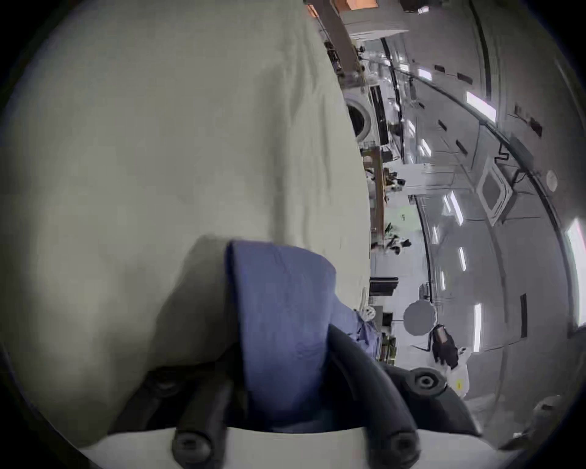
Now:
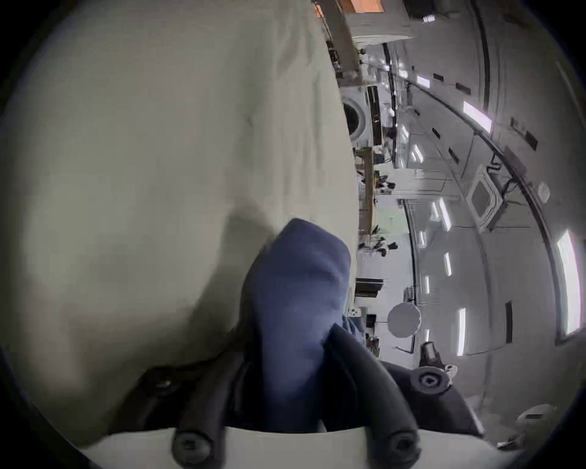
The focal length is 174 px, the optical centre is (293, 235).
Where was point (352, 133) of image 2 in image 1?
[358, 134]
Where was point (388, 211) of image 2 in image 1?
[400, 208]
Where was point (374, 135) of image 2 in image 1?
[380, 134]
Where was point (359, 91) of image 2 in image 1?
[362, 92]
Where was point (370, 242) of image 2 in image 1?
[383, 240]
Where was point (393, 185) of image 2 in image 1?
[403, 181]
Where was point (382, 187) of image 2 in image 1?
[392, 184]
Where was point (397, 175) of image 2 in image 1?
[406, 171]
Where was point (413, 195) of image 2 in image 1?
[423, 190]
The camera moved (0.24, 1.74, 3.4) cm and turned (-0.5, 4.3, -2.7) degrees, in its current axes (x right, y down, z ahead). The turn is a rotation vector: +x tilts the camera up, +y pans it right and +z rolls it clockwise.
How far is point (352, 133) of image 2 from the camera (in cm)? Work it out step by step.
Match in image 1: (358, 134)
Lens distortion: too large to triangulate
Depth ≈ 135.4 cm
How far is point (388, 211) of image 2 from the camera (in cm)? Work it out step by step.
Match in image 1: (400, 208)
Lens distortion: too large to triangulate
Depth ≈ 543.4 cm
